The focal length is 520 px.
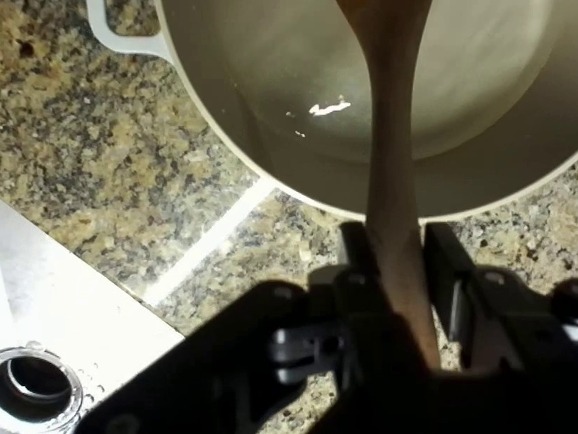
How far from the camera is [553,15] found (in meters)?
0.326

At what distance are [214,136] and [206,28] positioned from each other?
7.8 cm

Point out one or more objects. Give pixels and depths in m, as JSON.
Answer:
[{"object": "spoon", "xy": [394, 68], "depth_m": 0.174}]

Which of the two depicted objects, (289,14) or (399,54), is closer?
(399,54)

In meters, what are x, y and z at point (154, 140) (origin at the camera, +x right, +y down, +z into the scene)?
(-0.092, -0.052, 0.357)

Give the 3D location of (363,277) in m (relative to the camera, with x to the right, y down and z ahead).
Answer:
(0.019, 0.015, 0.128)

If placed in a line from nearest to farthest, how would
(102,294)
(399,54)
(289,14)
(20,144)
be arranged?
1. (399,54)
2. (289,14)
3. (20,144)
4. (102,294)

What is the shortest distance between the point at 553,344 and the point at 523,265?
0.337 metres

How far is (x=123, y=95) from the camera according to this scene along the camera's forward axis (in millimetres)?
346

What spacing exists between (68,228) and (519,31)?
0.337m

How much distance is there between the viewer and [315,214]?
0.380m

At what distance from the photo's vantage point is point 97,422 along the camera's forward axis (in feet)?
0.277

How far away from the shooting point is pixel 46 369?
0.603 metres

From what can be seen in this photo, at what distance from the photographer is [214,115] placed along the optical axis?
0.249 metres

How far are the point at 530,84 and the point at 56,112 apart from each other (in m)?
0.309

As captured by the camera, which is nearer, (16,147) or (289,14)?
(289,14)

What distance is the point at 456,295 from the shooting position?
13.2cm

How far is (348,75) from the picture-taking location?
1.103ft
